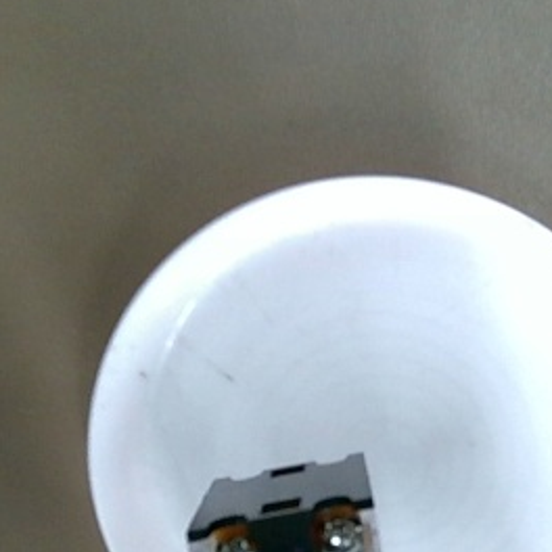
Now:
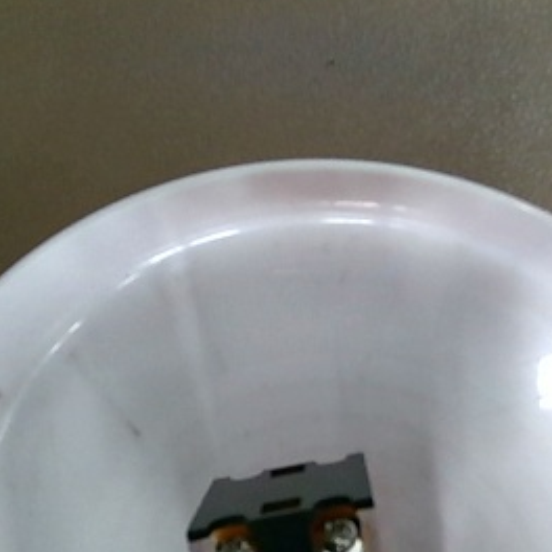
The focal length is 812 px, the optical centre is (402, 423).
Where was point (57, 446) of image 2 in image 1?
[189, 399]
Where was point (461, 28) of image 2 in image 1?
[384, 74]
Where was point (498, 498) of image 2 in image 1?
[477, 373]
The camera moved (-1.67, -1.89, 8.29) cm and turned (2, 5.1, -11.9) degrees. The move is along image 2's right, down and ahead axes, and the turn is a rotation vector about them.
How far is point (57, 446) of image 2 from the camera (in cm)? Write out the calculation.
Same point in image 1: (189, 399)
Lens distortion: small
Without the rotation = (189, 399) rotated by (-2, -5.1, 11.9) degrees = (117, 375)
Shift in y = 375 - 446 = -71 px
Pixels from centre = 375 - 423 = -48 px
Depth = (focal length × move down - pixels from centre × move ahead) / shift = (812 × (-1.89) - (-48) × 8.29) / (-71) = (-1534.68 - (-397.92)) / (-71) = -1136.76 / (-71) = 16.0 cm
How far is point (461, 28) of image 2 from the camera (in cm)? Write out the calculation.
Same point in image 1: (384, 74)
Lens distortion: small
Without the rotation = (384, 74) rotated by (-2, -5.1, 11.9) degrees = (381, 103)
Shift in x = 381 - 461 = -80 px
Pixels from centre = 381 - 402 = -21 px
Depth = (focal length × move right - pixels from centre × move ahead) / shift = (812 × (-1.67) - (-21) × 8.29) / (-80) = (-1356.04 - (-174.09)) / (-80) = -1181.95 / (-80) = 14.8 cm
